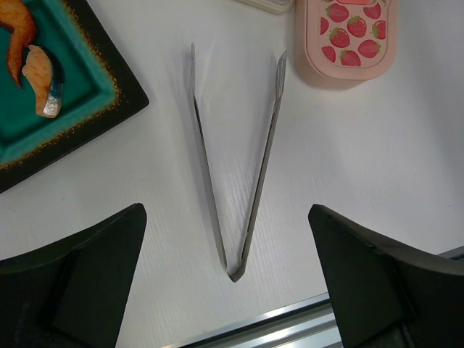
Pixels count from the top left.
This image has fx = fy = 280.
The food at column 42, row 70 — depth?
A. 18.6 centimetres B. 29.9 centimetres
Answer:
B. 29.9 centimetres
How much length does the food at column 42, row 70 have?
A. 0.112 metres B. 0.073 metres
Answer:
B. 0.073 metres
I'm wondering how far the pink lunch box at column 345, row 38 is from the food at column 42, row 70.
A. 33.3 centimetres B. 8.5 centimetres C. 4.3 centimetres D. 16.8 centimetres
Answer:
A. 33.3 centimetres
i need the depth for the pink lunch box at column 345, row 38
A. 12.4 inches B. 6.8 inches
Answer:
A. 12.4 inches
